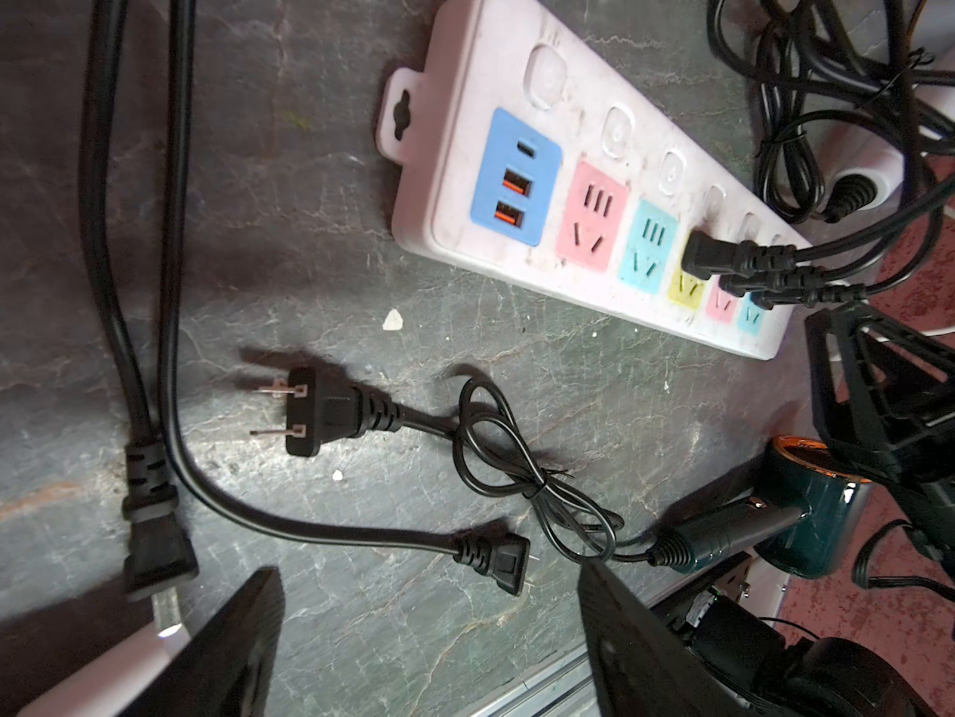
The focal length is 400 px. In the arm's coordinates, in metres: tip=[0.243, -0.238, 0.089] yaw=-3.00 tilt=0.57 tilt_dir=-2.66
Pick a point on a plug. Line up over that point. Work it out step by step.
Plug: pixel (333, 409)
Where the gripper would land: (328, 440)
Offset right in the picture ≈ -0.002 m
Offset up in the picture ≈ 0.020 m
Picture right, in the arm's axes = (cos(yaw), sin(yaw)) = (cos(-3.00), sin(-3.00)) = (-0.990, -0.141)
Picture up, in the arm's axes = (-sin(yaw), cos(yaw)) = (0.141, -0.990)
Move = offset right · picture right + offset up · picture up = -0.002 · (-0.990, -0.141) + 0.020 · (0.141, -0.990) = (0.005, -0.020) m
New position = tip + move = (0.243, -0.238) + (0.005, -0.020) = (0.248, -0.258) m
Distance to move = √(0.005² + (-0.020)²) = 0.021 m
Already lined up (within 0.02 m)? 0.021 ≥ 0.02, so no
